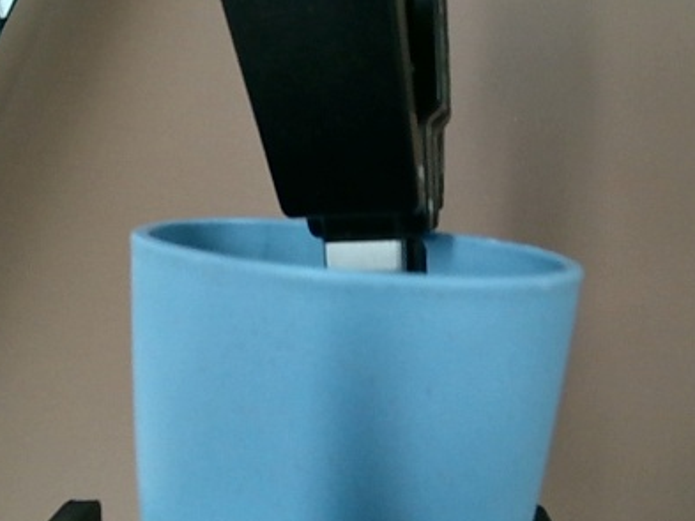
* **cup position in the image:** (347, 445)
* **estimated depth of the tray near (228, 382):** Not in this picture
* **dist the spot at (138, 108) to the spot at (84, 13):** 5.6 in
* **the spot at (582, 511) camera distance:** 18.8 in
